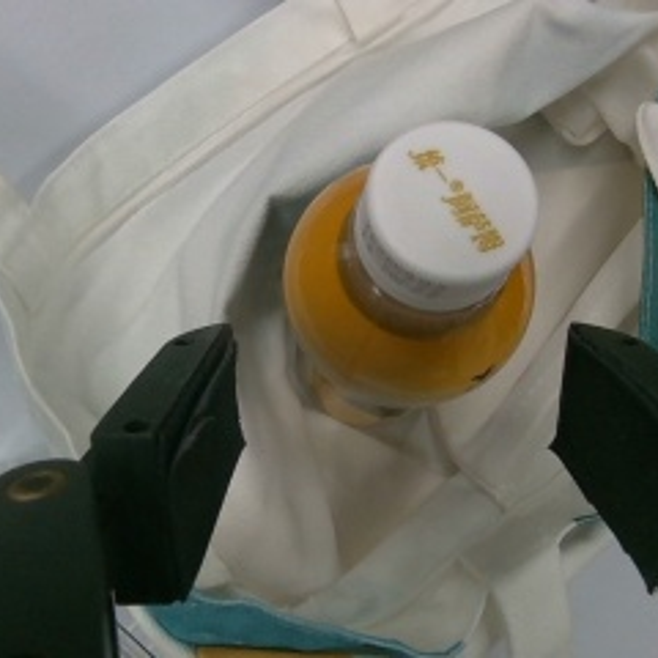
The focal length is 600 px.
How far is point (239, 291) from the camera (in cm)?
17.7
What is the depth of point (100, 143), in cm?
21.6
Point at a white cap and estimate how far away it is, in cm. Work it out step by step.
Pixel: (445, 215)
Opposite edges: (417, 308), (477, 128)
Apparent span = √((477 - 417)² + (308 - 128)²) = 190 px
Actual span ≈ 3.2 cm
Distance = focal length · actual span / apparent span = 600 · 3.2 / 190 = 10.1 cm
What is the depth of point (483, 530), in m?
0.193
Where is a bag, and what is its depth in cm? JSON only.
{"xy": [409, 530], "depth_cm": 20.8}
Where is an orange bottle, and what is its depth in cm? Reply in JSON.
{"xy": [409, 272], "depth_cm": 9.6}
